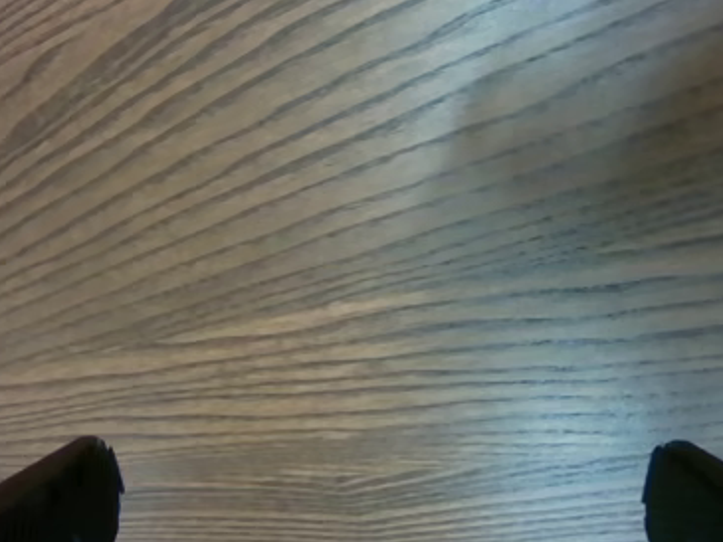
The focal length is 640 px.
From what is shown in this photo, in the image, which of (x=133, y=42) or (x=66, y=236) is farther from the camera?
(x=66, y=236)

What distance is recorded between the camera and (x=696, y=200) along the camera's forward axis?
6.83 inches

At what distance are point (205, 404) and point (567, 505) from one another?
0.489 feet

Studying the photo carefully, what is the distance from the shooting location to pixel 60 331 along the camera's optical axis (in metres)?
0.292

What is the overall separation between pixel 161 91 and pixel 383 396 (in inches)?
5.31

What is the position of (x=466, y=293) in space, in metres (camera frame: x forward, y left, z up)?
(0.211, -0.035, -0.007)

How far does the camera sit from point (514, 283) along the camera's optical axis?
20.3 cm

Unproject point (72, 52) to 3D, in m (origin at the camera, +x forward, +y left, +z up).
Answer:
(0.230, 0.104, 0.079)

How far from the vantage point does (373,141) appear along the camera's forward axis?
0.661 ft

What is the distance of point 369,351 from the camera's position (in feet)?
0.768

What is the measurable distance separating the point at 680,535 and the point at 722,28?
0.128m

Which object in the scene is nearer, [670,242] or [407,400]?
[670,242]

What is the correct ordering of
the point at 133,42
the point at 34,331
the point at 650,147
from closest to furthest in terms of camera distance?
the point at 650,147, the point at 133,42, the point at 34,331

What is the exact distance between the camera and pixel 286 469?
0.273 meters

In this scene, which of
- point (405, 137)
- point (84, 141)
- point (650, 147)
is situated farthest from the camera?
point (84, 141)

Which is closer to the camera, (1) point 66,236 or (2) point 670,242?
(2) point 670,242

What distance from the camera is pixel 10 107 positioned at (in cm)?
25.1

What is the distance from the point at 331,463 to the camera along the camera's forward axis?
0.263 metres

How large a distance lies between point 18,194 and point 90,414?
107 millimetres

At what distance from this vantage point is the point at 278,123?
0.693ft

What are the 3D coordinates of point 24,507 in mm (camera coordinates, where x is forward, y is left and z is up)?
(73, 37, -26)

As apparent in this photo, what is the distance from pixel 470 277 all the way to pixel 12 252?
202 millimetres

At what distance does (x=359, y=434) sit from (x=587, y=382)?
90mm
